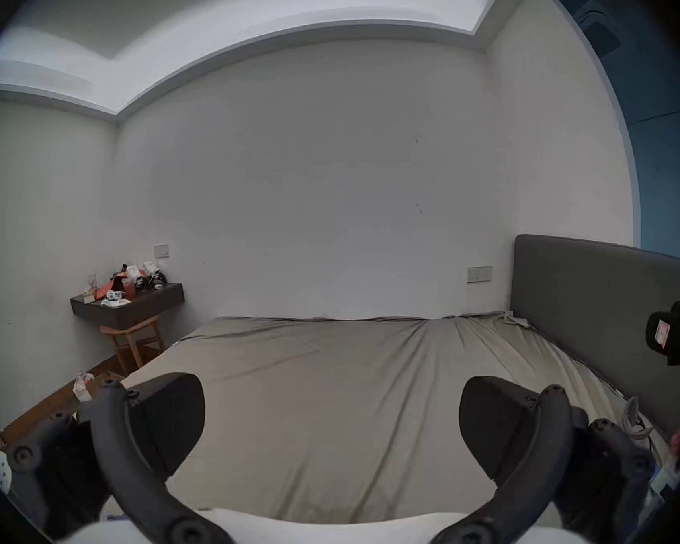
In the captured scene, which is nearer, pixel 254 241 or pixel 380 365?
pixel 380 365

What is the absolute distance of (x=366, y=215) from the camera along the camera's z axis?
4.008ft

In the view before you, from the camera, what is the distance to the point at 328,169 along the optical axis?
1188 mm

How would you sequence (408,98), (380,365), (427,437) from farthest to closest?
(408,98), (380,365), (427,437)

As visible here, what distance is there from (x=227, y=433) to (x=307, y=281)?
0.931m

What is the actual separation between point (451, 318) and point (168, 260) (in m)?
1.986

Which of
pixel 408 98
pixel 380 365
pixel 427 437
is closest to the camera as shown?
pixel 427 437

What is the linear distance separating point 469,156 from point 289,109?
111.1 cm

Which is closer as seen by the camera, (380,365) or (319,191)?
(380,365)

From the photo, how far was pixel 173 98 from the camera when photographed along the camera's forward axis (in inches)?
44.33

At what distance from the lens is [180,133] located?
1.189 metres

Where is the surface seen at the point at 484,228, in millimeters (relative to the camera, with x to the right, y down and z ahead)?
(859, -256, 1170)

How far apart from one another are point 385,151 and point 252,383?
1.294 meters

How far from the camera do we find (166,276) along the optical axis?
1.416 m

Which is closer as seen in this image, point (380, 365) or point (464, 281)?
point (380, 365)

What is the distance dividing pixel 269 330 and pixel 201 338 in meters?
0.399

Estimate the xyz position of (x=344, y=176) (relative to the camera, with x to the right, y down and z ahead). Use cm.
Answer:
(2.7, -52.8, 118.9)

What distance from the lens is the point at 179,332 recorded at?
1505mm

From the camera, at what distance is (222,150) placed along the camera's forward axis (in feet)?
3.946

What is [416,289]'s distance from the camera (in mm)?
1279

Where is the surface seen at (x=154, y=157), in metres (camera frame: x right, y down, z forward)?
(-1.441, -0.883, 1.233)

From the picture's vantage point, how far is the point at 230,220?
1289 mm

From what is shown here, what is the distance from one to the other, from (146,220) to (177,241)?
0.411 m
